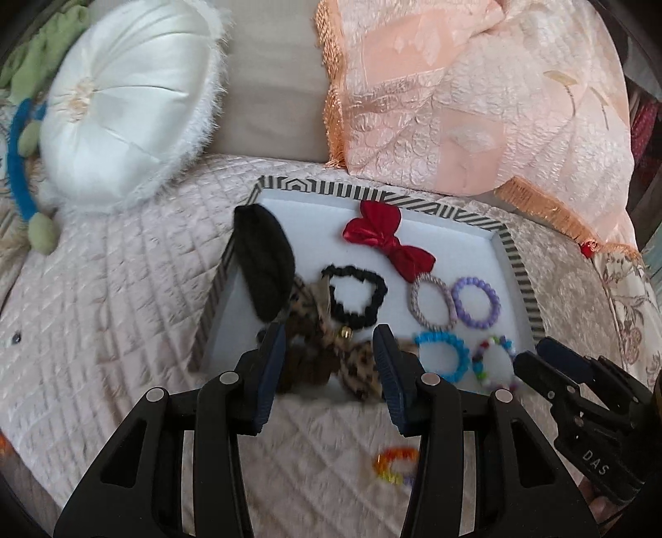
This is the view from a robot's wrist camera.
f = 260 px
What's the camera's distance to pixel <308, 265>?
Roughly 252 mm from the viewpoint.
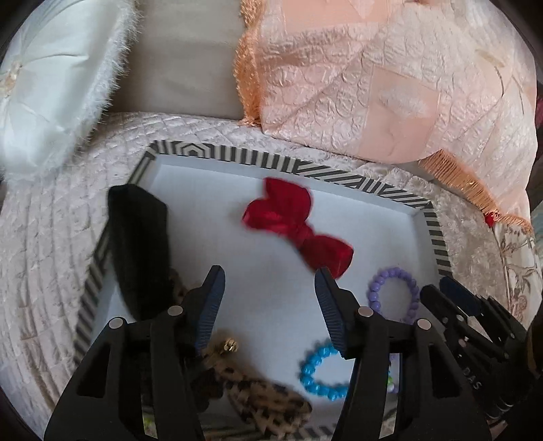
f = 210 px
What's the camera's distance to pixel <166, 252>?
Roughly 125 mm from the viewpoint.
